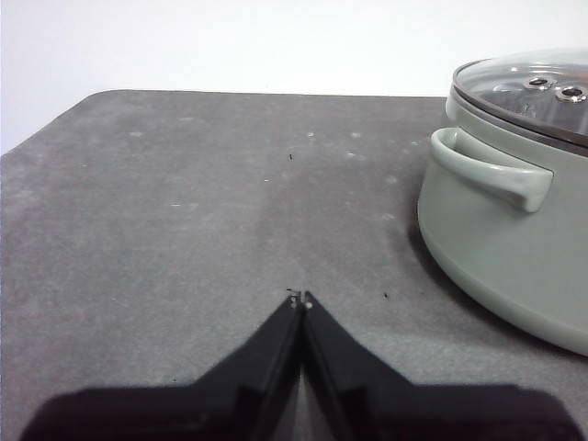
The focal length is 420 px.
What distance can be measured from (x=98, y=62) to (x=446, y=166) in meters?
0.665

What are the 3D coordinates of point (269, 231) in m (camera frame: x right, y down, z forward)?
(-0.028, 0.010, 0.374)

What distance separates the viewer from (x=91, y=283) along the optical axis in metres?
0.310

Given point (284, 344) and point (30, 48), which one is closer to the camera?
point (284, 344)

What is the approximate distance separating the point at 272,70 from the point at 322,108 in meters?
0.125

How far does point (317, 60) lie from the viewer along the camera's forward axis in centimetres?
72.5

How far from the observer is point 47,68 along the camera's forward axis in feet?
2.288

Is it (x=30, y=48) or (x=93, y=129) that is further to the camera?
(x=30, y=48)

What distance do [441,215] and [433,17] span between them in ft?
1.777

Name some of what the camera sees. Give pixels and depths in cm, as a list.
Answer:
- steamer (514, 238): 24.1 cm

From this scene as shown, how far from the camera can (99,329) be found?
274mm

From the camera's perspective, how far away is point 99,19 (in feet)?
2.187

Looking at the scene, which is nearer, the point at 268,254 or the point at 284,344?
the point at 284,344

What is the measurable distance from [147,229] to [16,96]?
0.539 m

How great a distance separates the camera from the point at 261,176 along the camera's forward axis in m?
0.467

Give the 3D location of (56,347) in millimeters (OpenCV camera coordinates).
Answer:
(-152, 79, 261)

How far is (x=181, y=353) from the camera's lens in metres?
0.260

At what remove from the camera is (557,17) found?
2.317ft
